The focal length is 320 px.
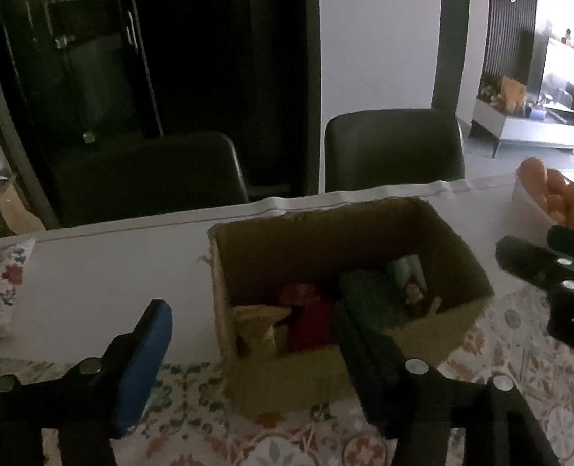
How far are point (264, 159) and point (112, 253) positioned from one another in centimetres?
123.8

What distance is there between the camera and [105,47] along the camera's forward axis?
40.50 inches

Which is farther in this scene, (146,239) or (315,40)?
(315,40)

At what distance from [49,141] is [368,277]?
1.65m

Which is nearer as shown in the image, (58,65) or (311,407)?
(311,407)

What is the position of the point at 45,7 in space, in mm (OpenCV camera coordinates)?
(-1020, -993, 798)

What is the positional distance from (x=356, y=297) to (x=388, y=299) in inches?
1.43

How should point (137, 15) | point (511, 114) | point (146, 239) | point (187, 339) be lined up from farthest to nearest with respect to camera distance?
point (511, 114) → point (137, 15) → point (146, 239) → point (187, 339)

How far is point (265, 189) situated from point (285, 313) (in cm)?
143.8

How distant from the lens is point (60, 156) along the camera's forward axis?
1302 mm

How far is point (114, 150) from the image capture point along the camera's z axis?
0.52 m

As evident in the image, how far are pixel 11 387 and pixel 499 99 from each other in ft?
9.44

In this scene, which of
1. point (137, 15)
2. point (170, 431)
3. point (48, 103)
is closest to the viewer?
point (170, 431)

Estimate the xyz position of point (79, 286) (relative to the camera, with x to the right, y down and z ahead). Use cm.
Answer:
(-33.0, 8.9, 42.5)

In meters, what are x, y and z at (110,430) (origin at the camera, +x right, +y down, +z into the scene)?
(-0.042, 0.050, 0.058)

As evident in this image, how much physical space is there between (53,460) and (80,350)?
0.17 metres

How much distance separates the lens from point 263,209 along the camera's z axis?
559 mm

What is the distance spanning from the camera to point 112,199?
536 millimetres

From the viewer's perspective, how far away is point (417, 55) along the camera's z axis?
1211 millimetres

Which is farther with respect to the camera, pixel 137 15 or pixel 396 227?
pixel 137 15

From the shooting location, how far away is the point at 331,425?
0.962ft

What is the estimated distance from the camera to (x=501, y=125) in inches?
77.92

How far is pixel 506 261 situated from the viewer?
13.5cm
